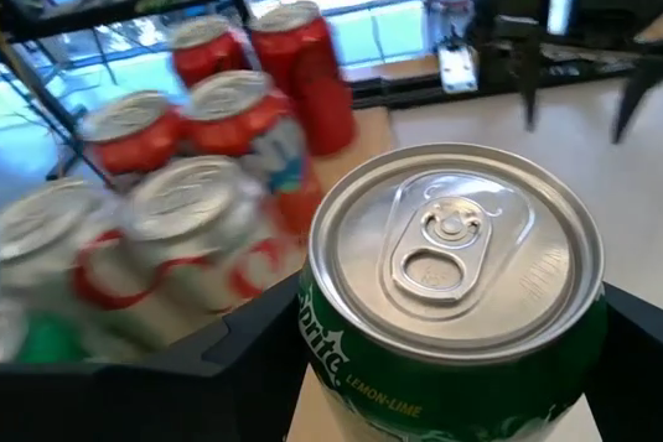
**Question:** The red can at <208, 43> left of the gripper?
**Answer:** yep

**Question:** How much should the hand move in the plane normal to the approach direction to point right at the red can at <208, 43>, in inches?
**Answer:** The in-plane displacement from the gripper axis to the red can at <208, 43> amounts to 5.7 in to the left and 3.2 in up.

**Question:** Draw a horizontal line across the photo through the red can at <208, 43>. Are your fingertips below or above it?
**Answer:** In the photo, the fingertips are below the red can at <208, 43>.

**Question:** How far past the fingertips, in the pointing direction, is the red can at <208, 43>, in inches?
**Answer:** The red can at <208, 43> lies ahead of the gripper tips, along the gripper axis, by 9.3 in.

